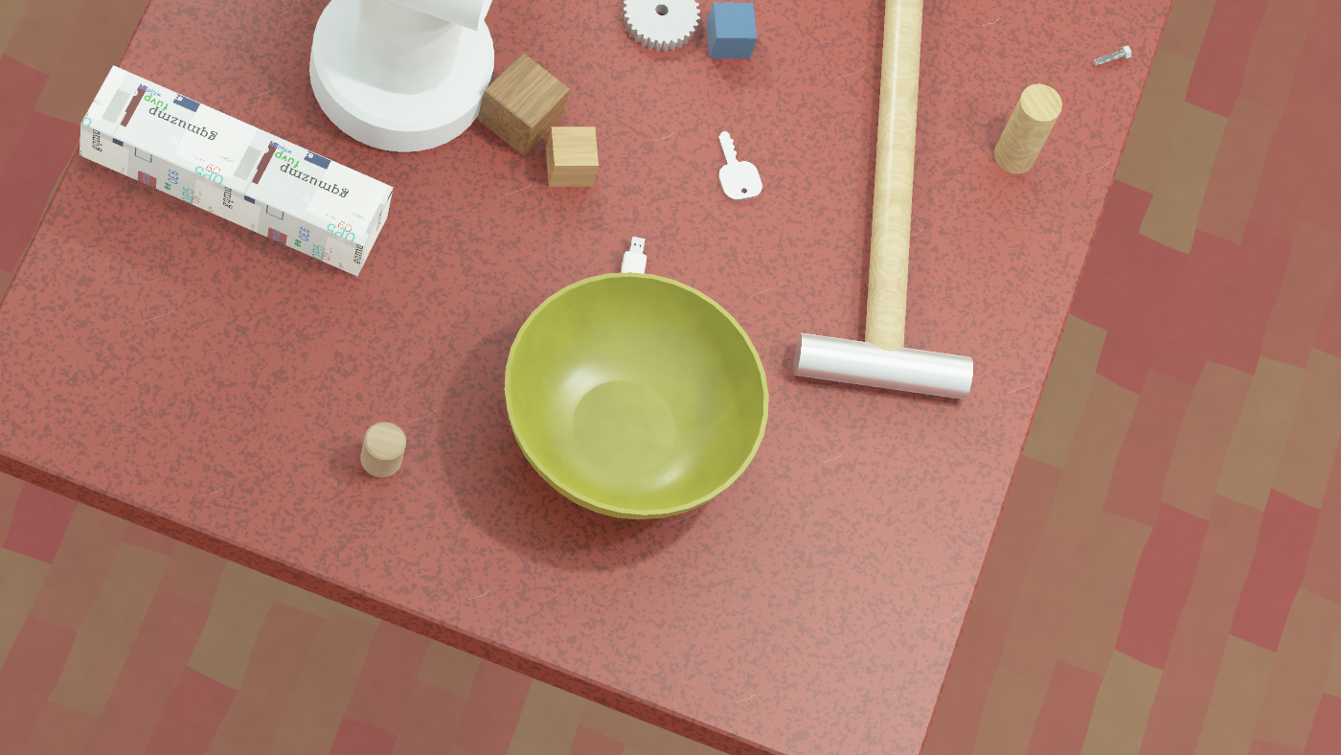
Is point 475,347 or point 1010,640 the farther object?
point 1010,640

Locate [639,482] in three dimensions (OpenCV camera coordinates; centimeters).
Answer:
(-1.9, 6.5, 233.2)

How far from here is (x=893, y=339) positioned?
7.808 ft

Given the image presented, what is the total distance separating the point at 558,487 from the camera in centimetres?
226.6

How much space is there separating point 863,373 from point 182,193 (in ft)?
1.445

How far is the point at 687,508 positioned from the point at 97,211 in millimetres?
419

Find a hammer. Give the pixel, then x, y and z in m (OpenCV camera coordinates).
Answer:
(890, 243), at (0.140, -0.085, 2.409)

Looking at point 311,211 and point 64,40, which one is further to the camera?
point 64,40

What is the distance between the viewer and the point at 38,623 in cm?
308.0

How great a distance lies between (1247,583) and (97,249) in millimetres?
1289

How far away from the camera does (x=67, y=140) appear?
10.735 ft

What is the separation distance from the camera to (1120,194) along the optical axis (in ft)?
11.222

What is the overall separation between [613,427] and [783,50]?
0.999 feet

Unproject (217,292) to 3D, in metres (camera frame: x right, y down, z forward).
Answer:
(-0.281, -0.053, 2.346)

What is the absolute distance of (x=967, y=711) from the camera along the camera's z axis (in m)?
3.180

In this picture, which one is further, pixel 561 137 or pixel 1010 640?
pixel 1010 640

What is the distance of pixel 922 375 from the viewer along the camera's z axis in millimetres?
2374

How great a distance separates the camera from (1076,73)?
8.256 feet
